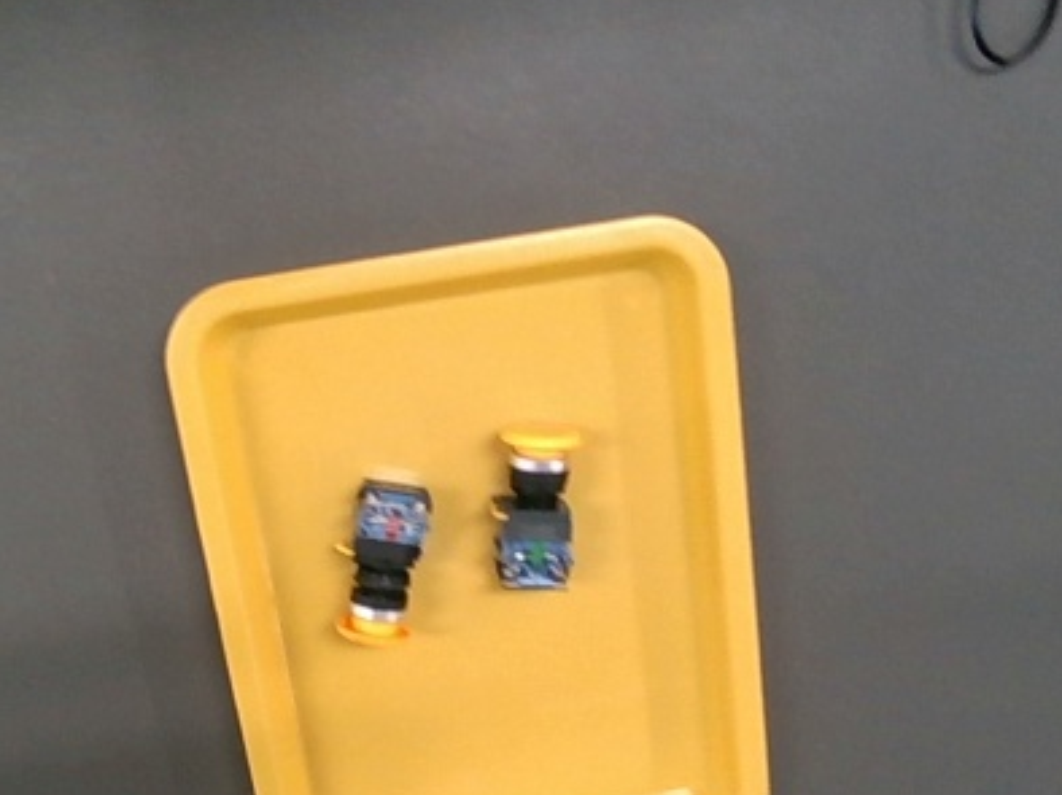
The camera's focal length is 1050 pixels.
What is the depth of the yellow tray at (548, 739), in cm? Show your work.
Physical span ≈ 26.7 cm
Opposite edges: (217, 610), (747, 526)
Apparent span = √((747 − 217)² + (610 − 526)²) = 537 px
Depth = focal length × physical span / apparent span = 1050 × 26.7 / 537 = 52.2 cm
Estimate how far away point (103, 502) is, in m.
0.53
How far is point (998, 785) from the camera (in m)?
0.58
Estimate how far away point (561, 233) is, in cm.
48.6
